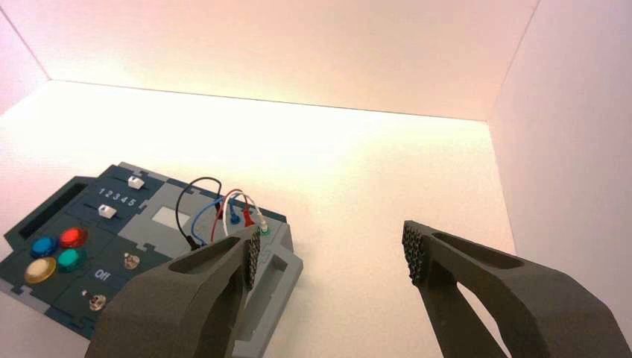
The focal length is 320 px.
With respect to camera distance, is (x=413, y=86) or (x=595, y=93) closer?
(x=595, y=93)

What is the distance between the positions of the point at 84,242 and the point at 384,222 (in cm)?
41.3

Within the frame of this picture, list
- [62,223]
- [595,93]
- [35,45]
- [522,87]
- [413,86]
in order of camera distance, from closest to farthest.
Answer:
[595,93] → [62,223] → [522,87] → [413,86] → [35,45]

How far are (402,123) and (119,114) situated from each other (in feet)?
2.067

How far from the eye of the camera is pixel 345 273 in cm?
44.7

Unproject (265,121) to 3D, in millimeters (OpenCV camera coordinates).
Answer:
(-102, -124, 675)

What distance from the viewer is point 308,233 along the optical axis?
1.616 feet

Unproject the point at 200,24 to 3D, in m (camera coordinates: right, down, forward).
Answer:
(-0.226, -0.310, 0.626)

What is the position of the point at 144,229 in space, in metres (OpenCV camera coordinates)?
(-0.218, 0.064, 0.405)

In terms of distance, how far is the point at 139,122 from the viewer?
0.697 meters

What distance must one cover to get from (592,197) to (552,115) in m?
0.135

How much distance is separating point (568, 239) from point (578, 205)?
0.041 m

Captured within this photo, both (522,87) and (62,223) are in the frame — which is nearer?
(62,223)

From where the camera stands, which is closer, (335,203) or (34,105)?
(335,203)

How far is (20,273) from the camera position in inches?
14.61

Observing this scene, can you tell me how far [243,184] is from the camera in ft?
1.848

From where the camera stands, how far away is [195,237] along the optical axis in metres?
0.394

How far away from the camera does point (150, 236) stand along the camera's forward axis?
1.306 feet

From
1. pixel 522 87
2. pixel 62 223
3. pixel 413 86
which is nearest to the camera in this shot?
pixel 62 223

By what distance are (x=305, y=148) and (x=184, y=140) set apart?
0.827ft

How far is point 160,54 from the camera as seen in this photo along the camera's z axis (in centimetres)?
69.7

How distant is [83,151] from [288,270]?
21.74 inches

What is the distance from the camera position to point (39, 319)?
16.62 inches
